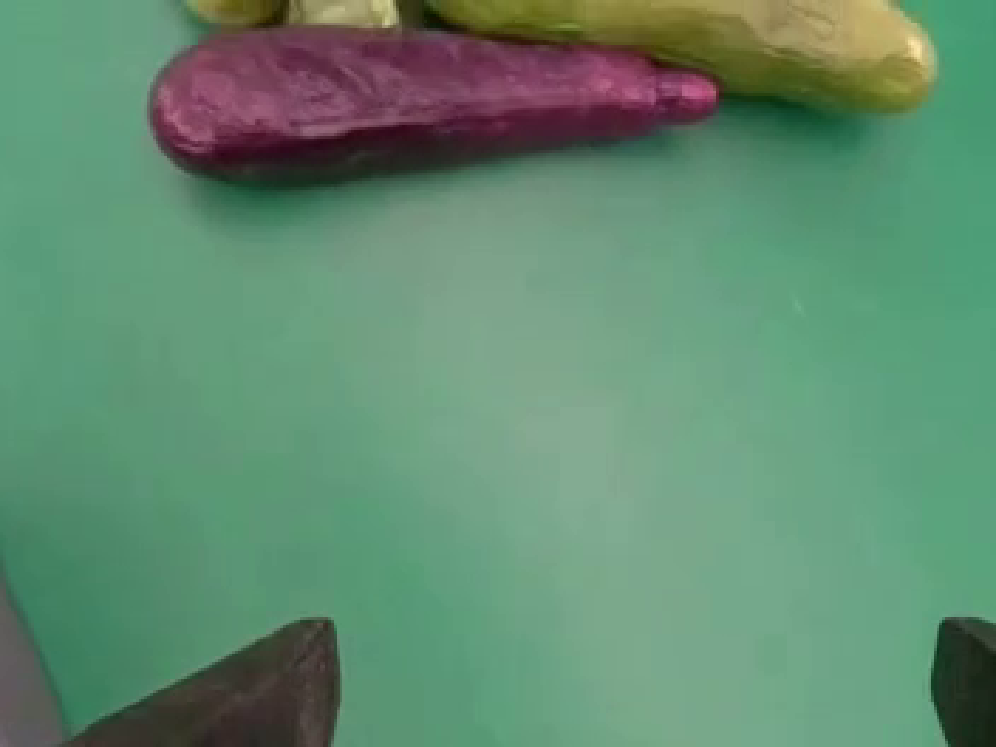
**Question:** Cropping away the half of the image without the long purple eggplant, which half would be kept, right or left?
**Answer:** left

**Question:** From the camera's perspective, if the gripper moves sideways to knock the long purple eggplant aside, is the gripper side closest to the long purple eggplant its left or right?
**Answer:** left

